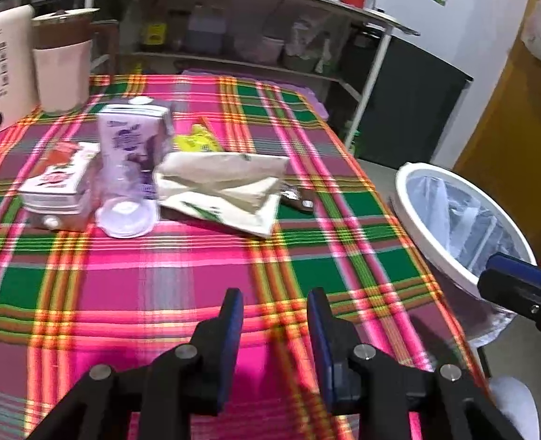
is pixel (120, 110) further away than 42 centimeters from cam
No

Does pixel (356, 62) fall at a range of less than 200 centimeters from the camera?
Yes

Farther one, pixel (140, 68) or pixel (330, 402)?
Pixel (140, 68)

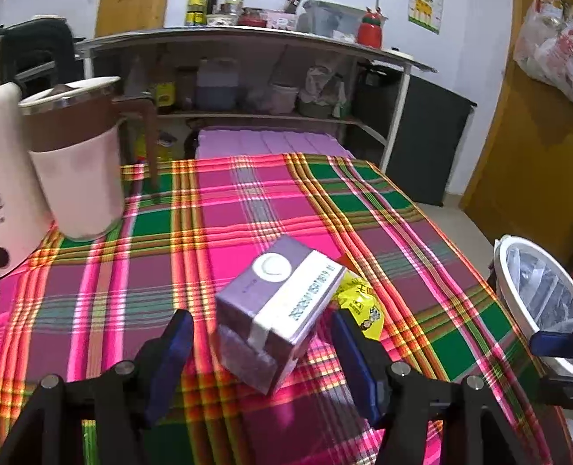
is pixel (252, 382) further away than 9 centimeters from cam
Yes

Does pixel (311, 261) fall at a range of less than 9 centimeters from the camera?
No

Farther one, pixel (130, 166) or pixel (92, 407)?
Pixel (130, 166)

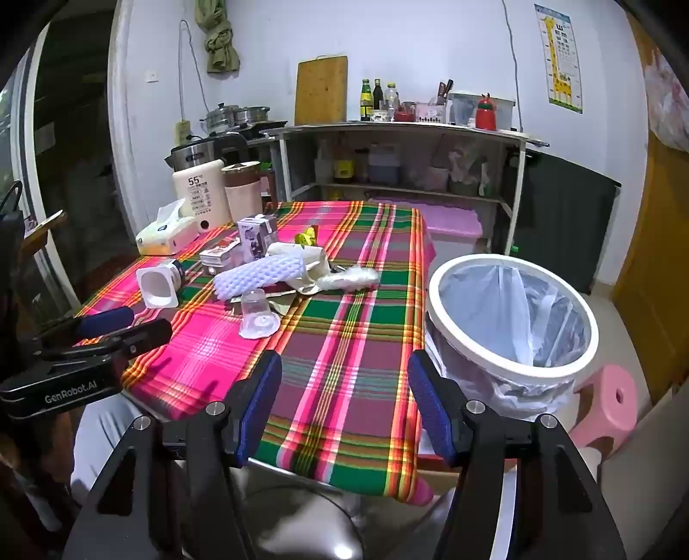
is pixel (270, 207) further away than 40 centimeters from cam
Yes

Does pixel (545, 387) fall at a range of less than 10 centimeters from the camera?
No

Farther one, pixel (449, 240) or pixel (208, 108)?
Pixel (208, 108)

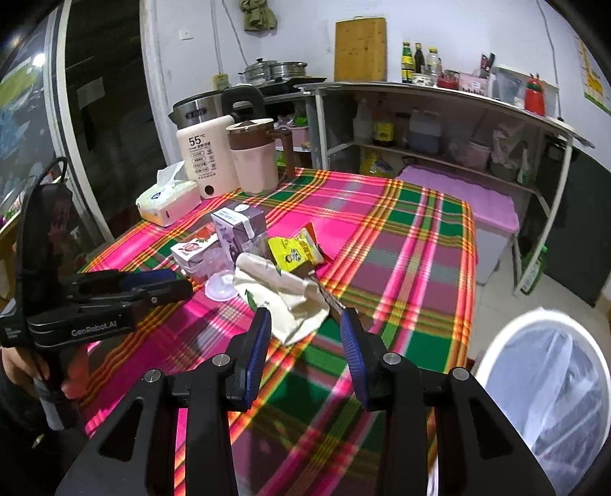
is pixel (194, 246) further away than 10 centimeters from cam
Yes

Does pixel (433, 360) fall at a range of less than 8 centimeters from the camera?
No

Farther one, pixel (341, 411) or pixel (467, 282)?
Pixel (467, 282)

